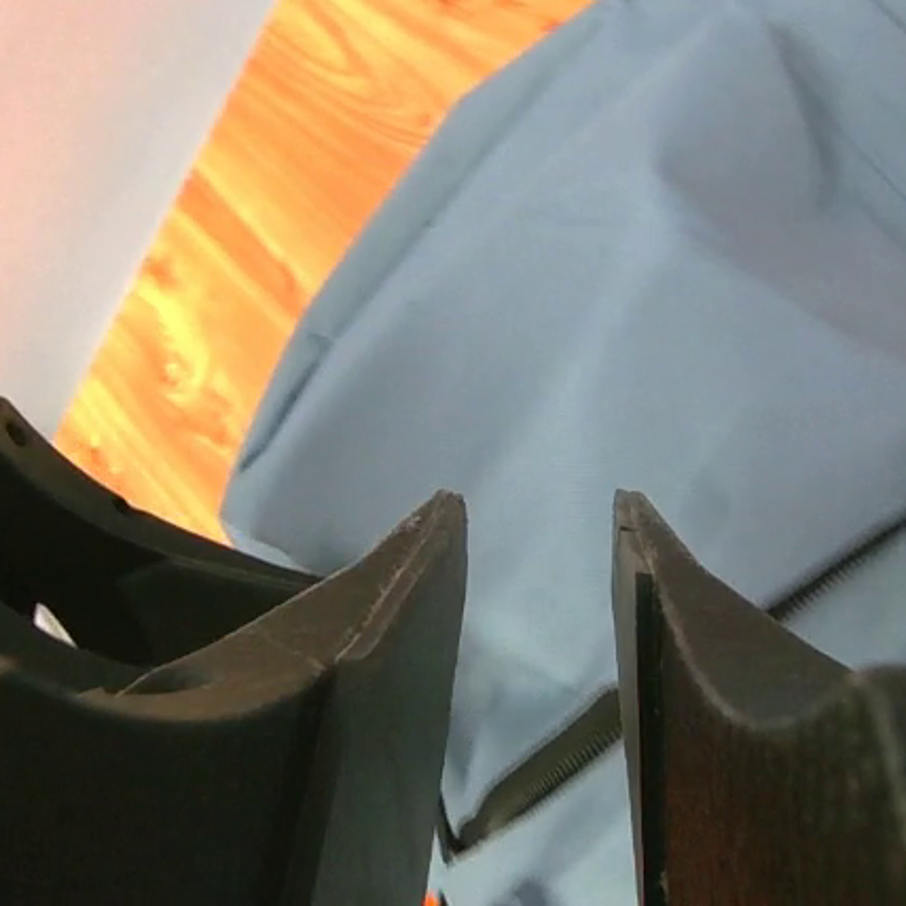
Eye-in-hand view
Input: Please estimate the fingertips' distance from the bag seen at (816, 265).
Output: roughly 12.0 cm
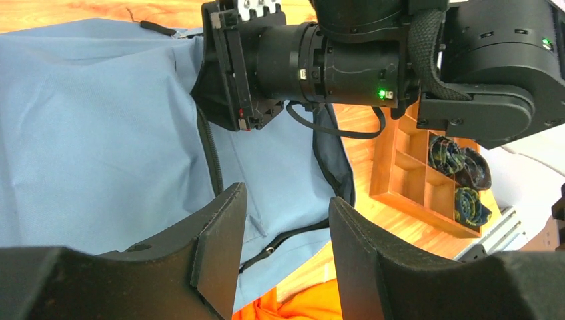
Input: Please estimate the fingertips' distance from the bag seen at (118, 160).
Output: roughly 16.3 cm
